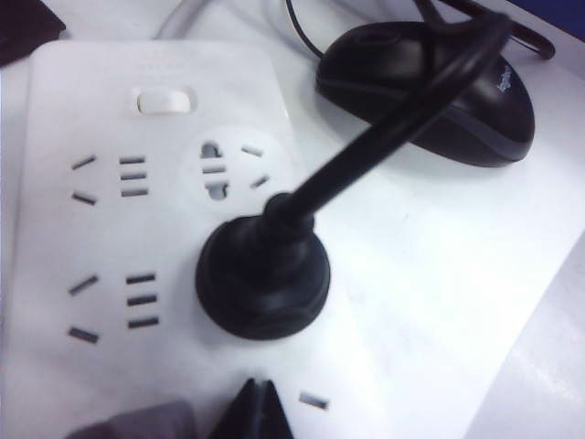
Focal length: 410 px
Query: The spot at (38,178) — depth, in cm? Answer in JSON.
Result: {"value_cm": 11.6}
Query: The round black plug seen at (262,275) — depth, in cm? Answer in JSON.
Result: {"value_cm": 9.7}
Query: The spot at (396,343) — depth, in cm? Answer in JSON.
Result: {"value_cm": 14.2}
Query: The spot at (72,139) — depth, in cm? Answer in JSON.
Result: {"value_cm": 12.5}
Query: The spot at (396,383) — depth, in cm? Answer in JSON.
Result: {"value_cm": 13.6}
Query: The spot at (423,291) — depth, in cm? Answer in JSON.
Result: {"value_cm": 15.4}
